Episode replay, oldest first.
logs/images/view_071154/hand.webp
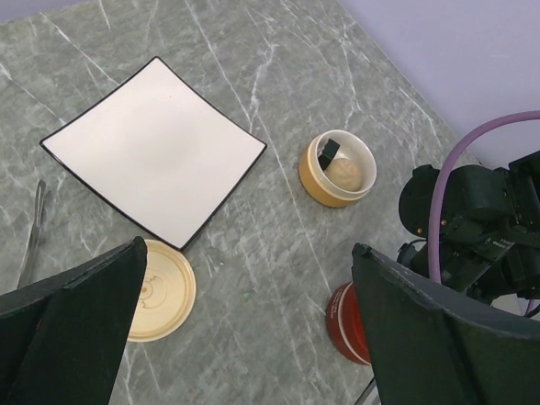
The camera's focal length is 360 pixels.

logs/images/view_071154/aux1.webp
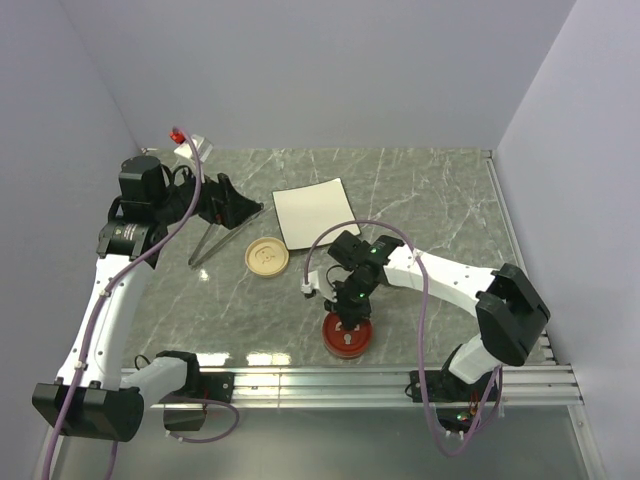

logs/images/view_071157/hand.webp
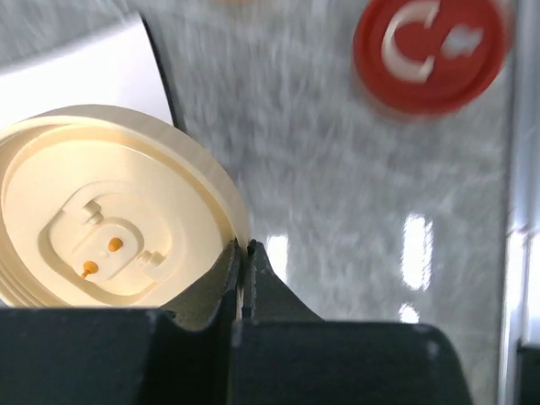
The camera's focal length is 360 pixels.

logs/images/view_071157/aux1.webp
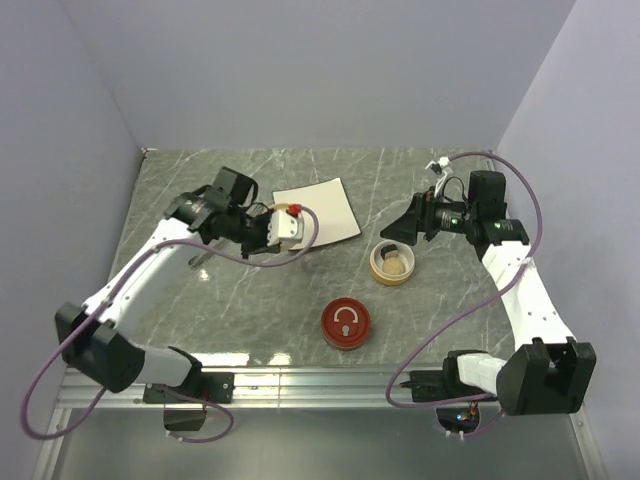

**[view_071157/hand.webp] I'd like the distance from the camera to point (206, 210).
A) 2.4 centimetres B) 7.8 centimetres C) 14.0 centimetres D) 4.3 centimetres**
C)

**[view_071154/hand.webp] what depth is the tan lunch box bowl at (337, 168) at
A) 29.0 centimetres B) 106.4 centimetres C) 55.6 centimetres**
C)

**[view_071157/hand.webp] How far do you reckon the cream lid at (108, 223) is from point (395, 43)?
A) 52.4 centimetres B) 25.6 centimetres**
B)

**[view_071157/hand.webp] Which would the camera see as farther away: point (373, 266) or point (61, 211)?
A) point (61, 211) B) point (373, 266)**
B)

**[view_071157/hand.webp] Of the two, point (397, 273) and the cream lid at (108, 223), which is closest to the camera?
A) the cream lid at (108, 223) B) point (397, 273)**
A)

